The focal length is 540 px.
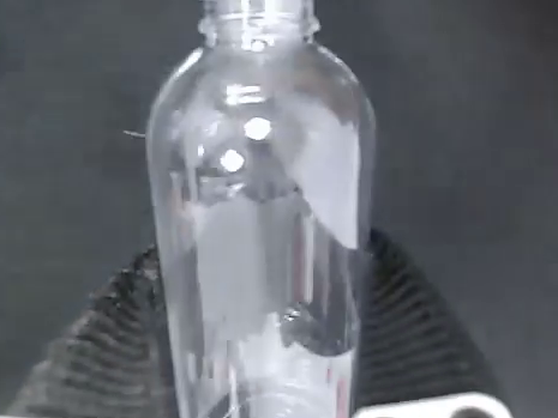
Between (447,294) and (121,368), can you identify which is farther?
(447,294)

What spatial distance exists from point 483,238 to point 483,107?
0.127 feet

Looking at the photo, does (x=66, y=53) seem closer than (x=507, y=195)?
Yes

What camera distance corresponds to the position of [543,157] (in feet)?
0.465

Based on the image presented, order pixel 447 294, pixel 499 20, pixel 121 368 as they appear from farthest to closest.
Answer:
pixel 447 294 > pixel 499 20 > pixel 121 368

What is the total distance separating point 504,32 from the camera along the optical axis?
0.123m

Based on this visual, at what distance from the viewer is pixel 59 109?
112mm

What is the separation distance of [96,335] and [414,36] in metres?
0.089

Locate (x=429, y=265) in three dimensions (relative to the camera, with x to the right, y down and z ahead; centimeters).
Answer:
(4.1, 1.5, 15.1)

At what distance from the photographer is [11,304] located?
0.428ft

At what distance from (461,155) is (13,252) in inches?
4.29

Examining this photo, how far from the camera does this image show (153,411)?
0.284ft

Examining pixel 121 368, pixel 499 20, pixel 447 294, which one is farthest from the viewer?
pixel 447 294

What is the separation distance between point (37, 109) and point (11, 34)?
0.015 m

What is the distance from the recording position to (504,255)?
0.155 metres

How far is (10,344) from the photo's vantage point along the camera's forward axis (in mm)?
134

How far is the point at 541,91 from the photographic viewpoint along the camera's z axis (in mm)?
133

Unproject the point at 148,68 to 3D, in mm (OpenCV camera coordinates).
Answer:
(-27, -29, 111)

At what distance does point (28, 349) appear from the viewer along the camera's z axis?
0.135m

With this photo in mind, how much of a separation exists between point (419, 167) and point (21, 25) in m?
0.094

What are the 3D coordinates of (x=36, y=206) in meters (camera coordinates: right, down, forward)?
(-0.053, -0.001, 0.121)

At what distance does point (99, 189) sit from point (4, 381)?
0.185 ft

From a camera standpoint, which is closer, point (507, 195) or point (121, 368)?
point (121, 368)
